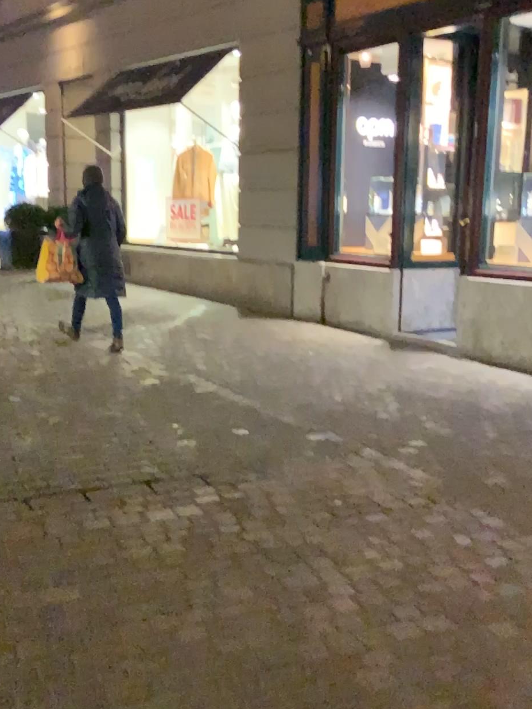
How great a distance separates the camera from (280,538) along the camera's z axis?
3.48 m

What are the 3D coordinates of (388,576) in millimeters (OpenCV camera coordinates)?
(428, 781, 3163)

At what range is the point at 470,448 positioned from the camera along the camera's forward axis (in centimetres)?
485

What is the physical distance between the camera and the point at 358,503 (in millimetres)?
3906

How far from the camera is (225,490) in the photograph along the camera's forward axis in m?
3.99

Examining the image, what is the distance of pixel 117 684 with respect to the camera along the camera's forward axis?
2421mm

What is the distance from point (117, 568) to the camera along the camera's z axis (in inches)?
125

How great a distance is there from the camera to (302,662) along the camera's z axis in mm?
2549

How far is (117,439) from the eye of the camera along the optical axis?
4.72 meters

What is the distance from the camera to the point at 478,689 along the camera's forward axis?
7.99ft
